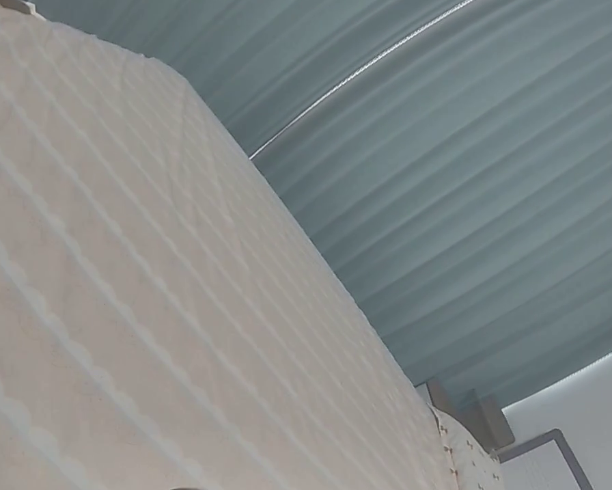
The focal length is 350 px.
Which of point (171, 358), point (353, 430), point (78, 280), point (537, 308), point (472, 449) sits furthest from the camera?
point (537, 308)

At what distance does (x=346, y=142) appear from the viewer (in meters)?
1.435

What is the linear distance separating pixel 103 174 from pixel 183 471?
37.7cm

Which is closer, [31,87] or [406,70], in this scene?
[31,87]

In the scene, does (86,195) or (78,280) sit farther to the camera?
(86,195)

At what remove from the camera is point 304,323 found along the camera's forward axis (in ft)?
2.291

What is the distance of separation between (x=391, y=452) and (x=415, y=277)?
36.89 inches

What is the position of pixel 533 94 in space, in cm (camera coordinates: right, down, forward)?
(88.8, -63.2, 128.1)

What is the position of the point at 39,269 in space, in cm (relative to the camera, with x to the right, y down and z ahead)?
(-22.9, 1.0, 26.0)

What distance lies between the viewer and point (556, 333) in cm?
148.4

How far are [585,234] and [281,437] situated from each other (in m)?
1.609

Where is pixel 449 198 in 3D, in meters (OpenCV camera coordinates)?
(0.579, -0.203, 1.425)

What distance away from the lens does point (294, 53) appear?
137.4cm

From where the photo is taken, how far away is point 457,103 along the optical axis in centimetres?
134.0

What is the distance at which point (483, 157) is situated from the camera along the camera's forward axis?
136.9 cm

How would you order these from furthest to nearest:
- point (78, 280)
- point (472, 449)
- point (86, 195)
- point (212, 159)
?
point (472, 449)
point (212, 159)
point (86, 195)
point (78, 280)

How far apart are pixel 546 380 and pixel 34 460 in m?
2.031

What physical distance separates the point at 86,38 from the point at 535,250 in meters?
1.689

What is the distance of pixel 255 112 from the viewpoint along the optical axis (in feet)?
4.716

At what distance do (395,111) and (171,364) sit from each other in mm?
1330

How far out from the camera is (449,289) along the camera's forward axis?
1.507 metres

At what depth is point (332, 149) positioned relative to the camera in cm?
144.9

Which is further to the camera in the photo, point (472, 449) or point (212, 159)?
point (472, 449)
